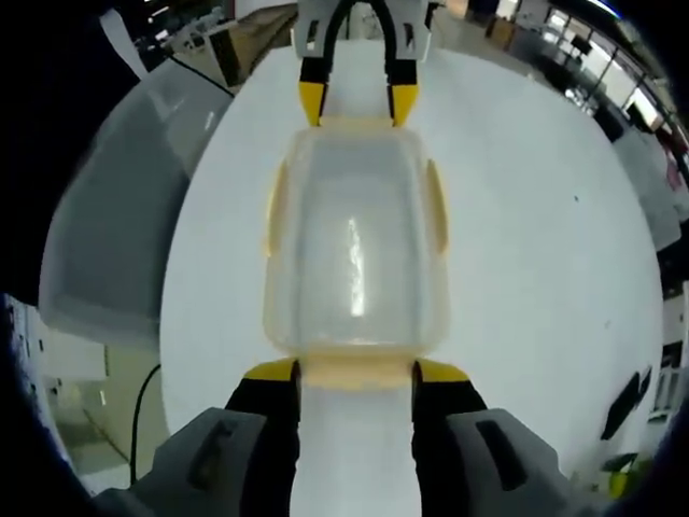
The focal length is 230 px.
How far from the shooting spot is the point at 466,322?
182 mm

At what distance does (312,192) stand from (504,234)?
0.679ft

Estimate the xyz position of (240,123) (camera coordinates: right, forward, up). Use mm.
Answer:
(-170, 270, 209)

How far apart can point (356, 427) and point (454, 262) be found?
17.3 cm

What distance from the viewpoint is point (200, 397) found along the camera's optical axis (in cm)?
16.2

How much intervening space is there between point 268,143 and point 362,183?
0.464 feet

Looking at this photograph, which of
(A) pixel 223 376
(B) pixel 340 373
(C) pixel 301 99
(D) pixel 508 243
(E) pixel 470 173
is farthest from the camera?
(E) pixel 470 173

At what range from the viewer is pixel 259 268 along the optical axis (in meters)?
0.201

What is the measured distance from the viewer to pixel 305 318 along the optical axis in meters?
0.180

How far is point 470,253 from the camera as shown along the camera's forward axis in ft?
0.659

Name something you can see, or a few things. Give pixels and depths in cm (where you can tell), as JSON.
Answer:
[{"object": "gray chair", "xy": [117, 226]}, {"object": "box", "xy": [356, 249]}, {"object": "table", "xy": [538, 249], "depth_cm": 20.0}]

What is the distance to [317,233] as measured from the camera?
201 mm

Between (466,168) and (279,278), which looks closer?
(279,278)

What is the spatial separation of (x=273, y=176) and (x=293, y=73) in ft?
0.899

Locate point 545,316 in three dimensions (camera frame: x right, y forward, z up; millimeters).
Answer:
(210, 178, -60)

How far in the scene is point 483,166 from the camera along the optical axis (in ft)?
0.768

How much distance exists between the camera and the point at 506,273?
0.636 ft

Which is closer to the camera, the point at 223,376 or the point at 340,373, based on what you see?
the point at 340,373
